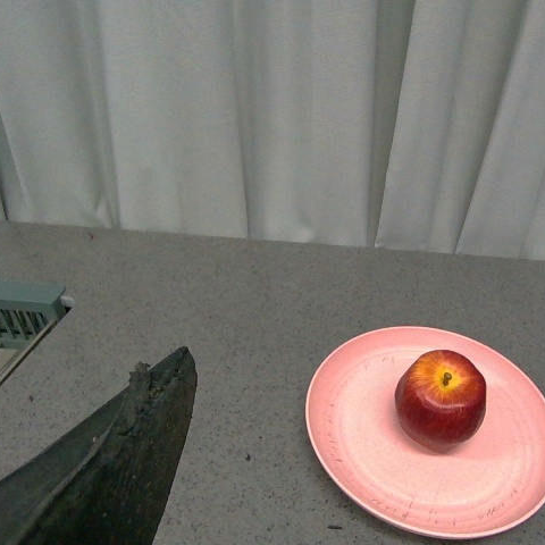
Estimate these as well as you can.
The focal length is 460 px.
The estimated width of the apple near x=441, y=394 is 0.08 metres.
